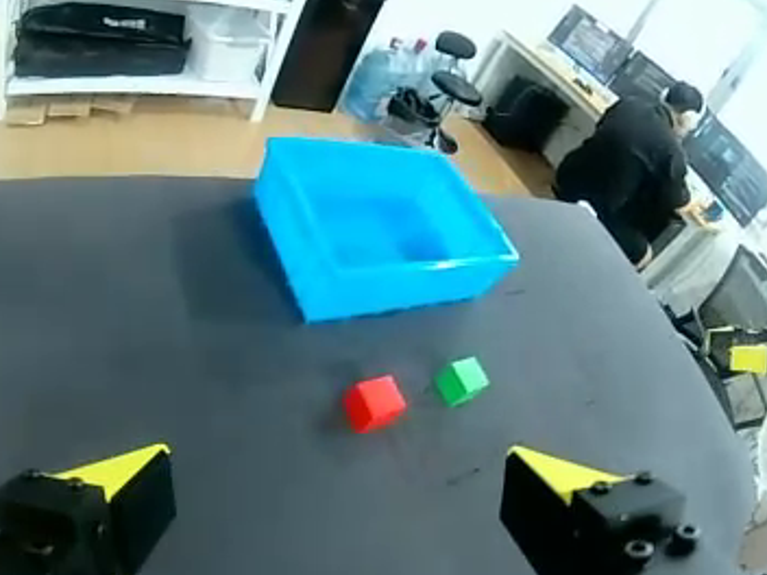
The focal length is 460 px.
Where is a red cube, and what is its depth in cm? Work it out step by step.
Position in the image: (375, 399)
Opposite edges: (346, 413), (402, 394)
Span in pixels = sqrt((402 - 346)^2 + (413 - 394)^2) = 59 px
Real span: about 4.3 cm
Depth = focal length * real span / span in pixels = 460 * 4.3 / 59 = 33.5 cm
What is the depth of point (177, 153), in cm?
157.5
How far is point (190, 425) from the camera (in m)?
0.281
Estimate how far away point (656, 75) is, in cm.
206.6
